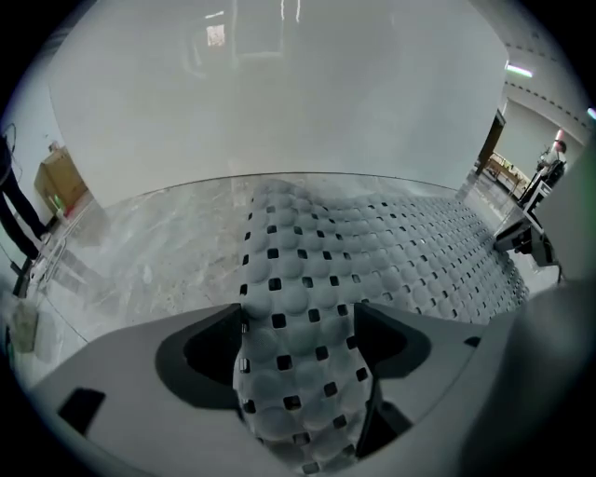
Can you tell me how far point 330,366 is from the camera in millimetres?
78

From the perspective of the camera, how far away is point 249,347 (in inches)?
3.13

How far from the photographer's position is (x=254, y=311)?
0.092 m
